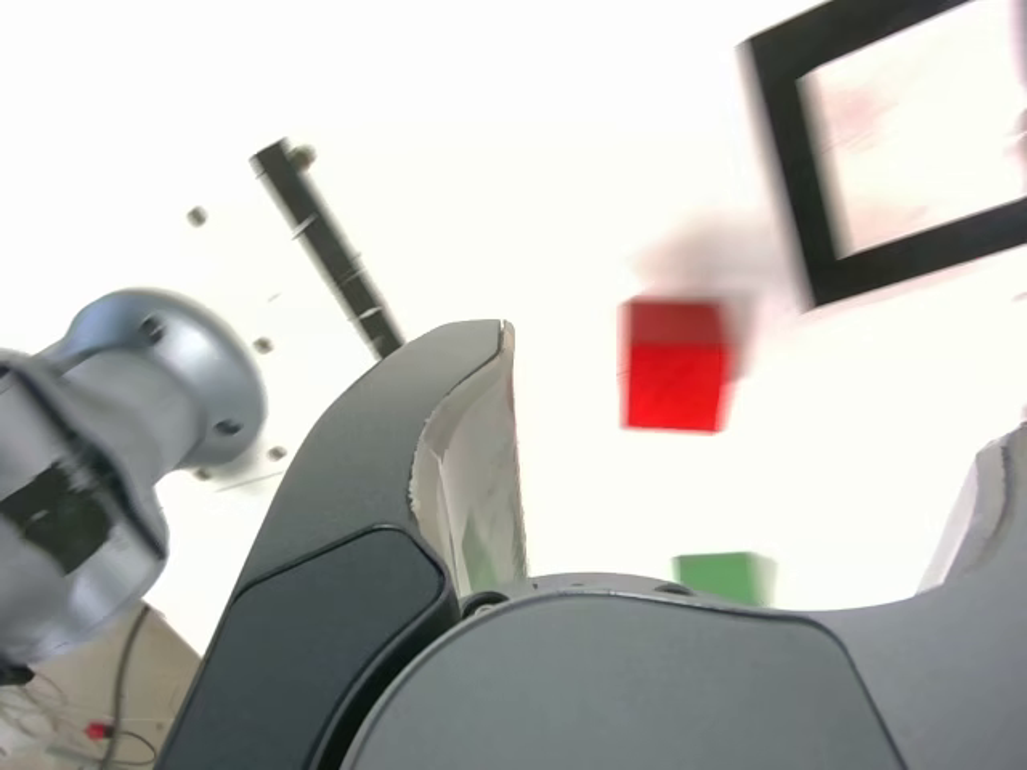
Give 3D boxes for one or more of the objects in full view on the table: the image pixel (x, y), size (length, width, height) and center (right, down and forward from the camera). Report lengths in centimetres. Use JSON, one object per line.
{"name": "red cube", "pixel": [676, 353], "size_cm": [3.9, 3.9, 4.0], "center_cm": [6.4, -1.0, 25.6]}

